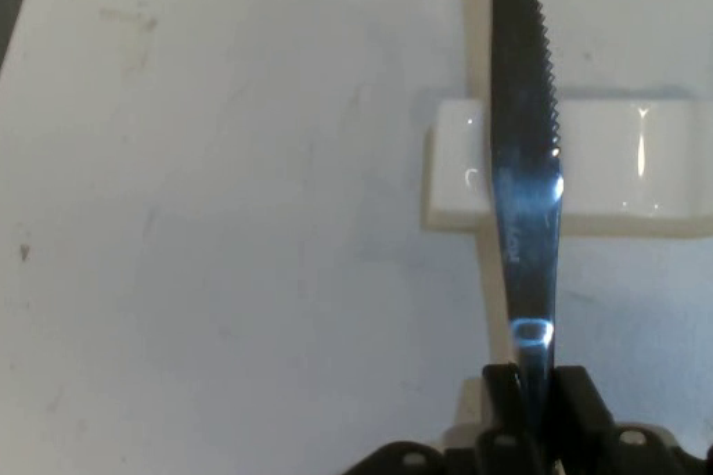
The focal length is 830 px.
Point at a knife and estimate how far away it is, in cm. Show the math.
Pixel: (526, 165)
Edge pixels: (492, 184), (562, 180)
Size in the image = sqrt((562 - 492)^2 + (184 - 180)^2) = 70 px
Actual size: about 1.5 cm
Depth = focal length * actual size / size in the image = 830 * 1.5 / 70 = 17.8 cm
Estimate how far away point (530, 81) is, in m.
0.182
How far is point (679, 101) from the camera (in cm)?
21.0
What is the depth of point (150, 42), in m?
0.257
